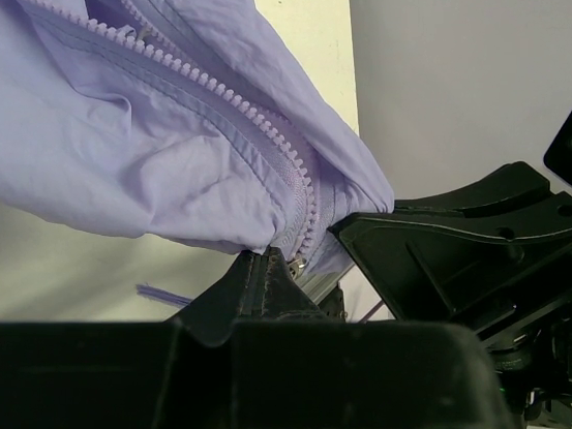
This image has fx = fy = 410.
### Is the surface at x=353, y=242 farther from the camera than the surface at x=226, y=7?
yep

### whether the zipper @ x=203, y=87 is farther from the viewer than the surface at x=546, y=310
nope

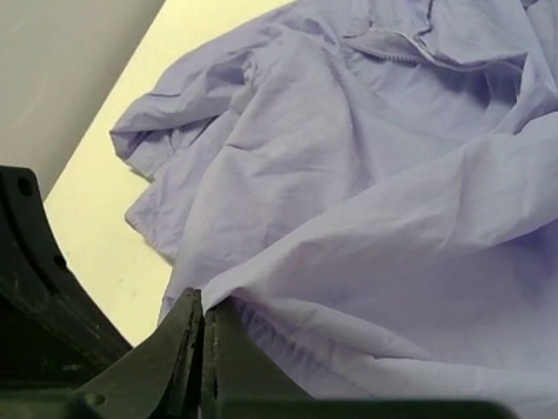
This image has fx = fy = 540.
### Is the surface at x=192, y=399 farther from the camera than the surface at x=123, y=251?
nope

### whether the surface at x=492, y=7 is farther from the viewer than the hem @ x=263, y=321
yep

